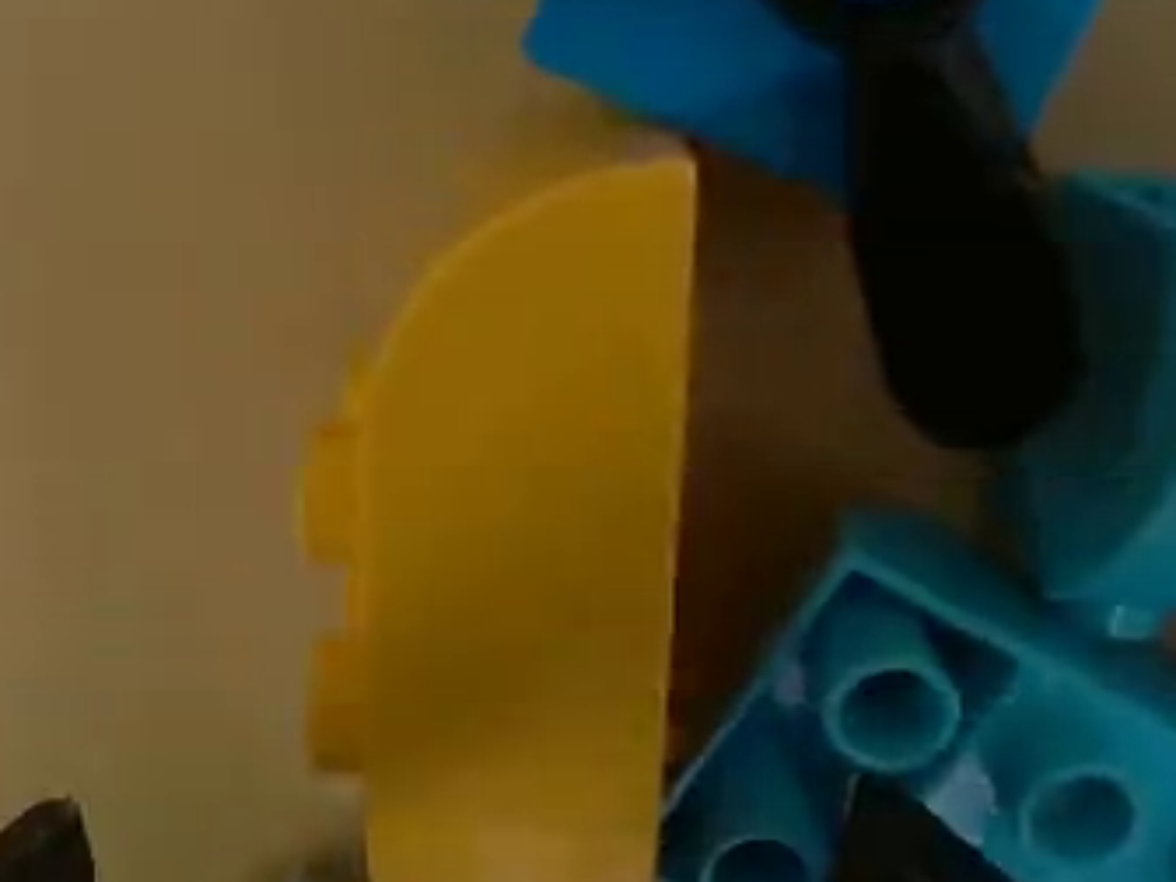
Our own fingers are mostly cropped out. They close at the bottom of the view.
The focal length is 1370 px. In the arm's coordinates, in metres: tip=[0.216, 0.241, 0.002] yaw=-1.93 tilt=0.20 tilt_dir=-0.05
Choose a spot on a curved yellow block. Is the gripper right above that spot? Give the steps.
Curved yellow block: at (526, 603)
Spot straight below the gripper: (460, 862)
Error right in the picture ≈ 0.005 m
Error up in the picture ≈ 0.021 m
Picture right, in the arm's axes = (cos(yaw), sin(yaw)) = (cos(-1.93), sin(-1.93)) = (-0.352, -0.936)
Picture up, in the arm's axes = (-sin(yaw), cos(yaw)) = (0.936, -0.352)
Move = error right · picture right + error up · picture up = 0.005 · (-0.352, -0.936) + 0.021 · (0.936, -0.352) = (0.018, -0.012) m
Target = tip + move = (0.216, 0.241) + (0.018, -0.012) = (0.234, 0.229) m
Distance to move = √(0.018² + (-0.012)²) = 0.022 m
Lined up (within 0.02 m)? 0.022 ≥ 0.02, so no
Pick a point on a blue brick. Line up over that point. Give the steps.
Blue brick: at (1090, 813)
Spot straight below the gripper: (460, 862)
Error right in the picture ≈ 0.048 m
Error up in the picture ≈ -0.001 m
Picture right, in the arm's axes = (cos(yaw), sin(yaw)) = (cos(-1.93), sin(-1.93)) = (-0.352, -0.936)
Picture up, in the arm's axes = (-sin(yaw), cos(yaw)) = (0.936, -0.352)
Move = error right · picture right + error up · picture up = 0.048 · (-0.352, -0.936) + (-0.001) · (0.936, -0.352) = (-0.018, -0.045) m
Target = tip + move = (0.216, 0.241) + (-0.018, -0.045) = (0.198, 0.196) m
Distance to move = √((-0.018)² + (-0.045)²) = 0.048 m
Lined up before the move (within 0.02 m)? 0.048 ≥ 0.02, so no
